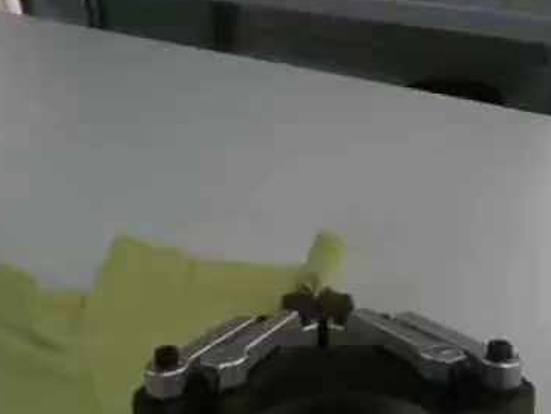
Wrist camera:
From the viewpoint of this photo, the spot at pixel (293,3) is 95.2 cm away.
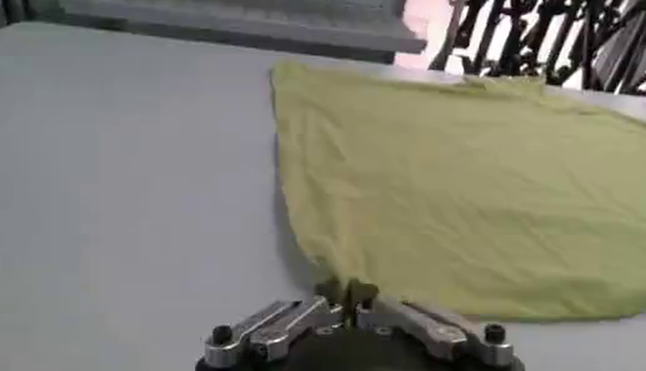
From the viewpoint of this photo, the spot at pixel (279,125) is 39.4 cm away.
